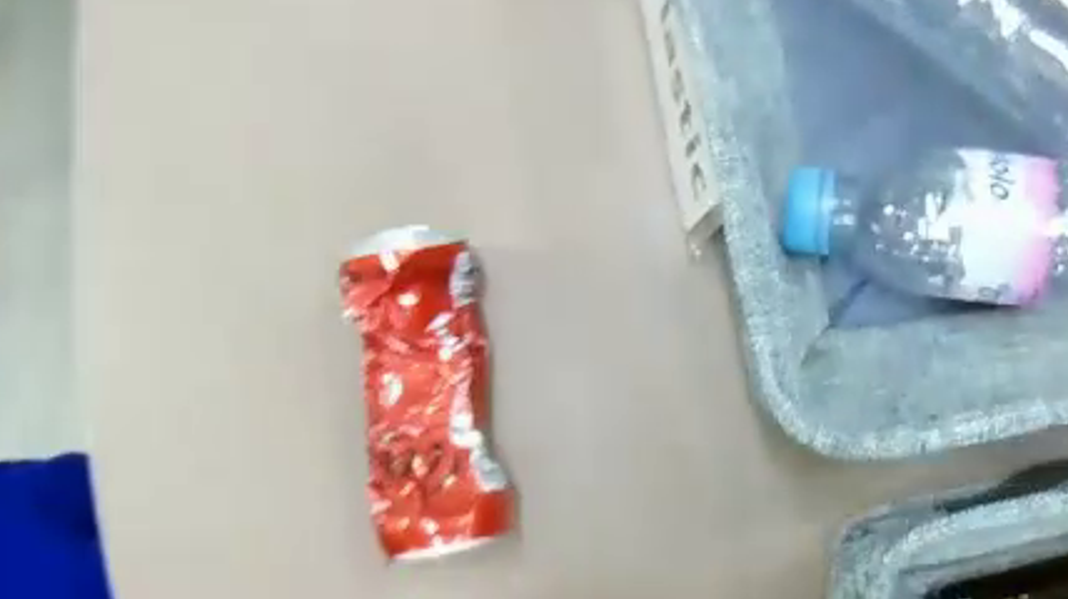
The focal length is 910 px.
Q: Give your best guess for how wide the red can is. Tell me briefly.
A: The real width of the red can is roughly 4.8 centimeters.
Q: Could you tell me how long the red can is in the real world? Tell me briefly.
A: In the real world, the longest dimension of the red can is about 12.2 centimeters.
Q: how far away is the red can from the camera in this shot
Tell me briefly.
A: The z-distance from the camera to the red can is 32.6 centimeters.
